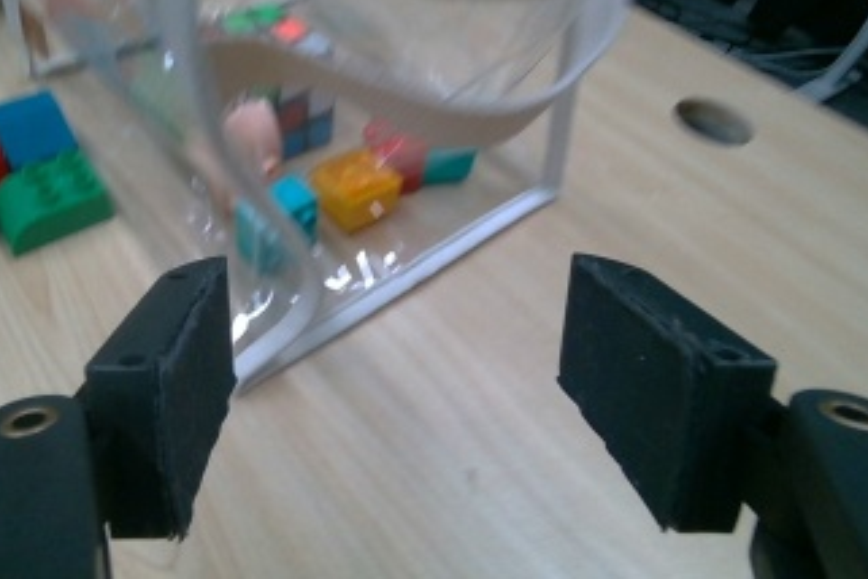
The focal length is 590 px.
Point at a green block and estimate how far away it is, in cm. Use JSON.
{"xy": [52, 198], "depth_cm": 25.8}
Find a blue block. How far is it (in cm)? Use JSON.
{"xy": [31, 131], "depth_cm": 28.0}
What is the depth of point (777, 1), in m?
1.75
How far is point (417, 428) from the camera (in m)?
0.23
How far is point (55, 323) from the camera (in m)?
0.24
